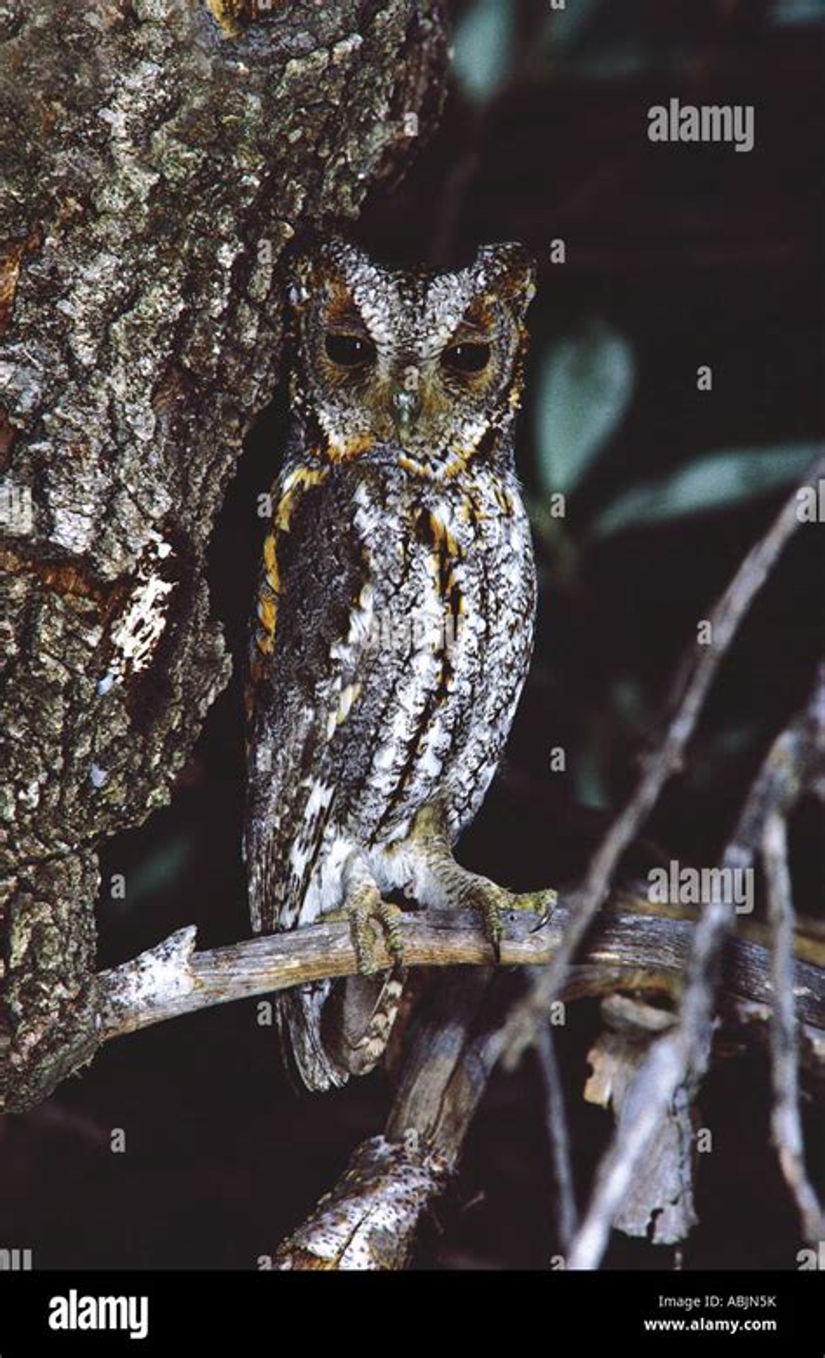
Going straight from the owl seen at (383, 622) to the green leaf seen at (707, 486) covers 0.079 m.
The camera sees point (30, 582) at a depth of 0.374 m.
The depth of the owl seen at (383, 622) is 0.416 m.
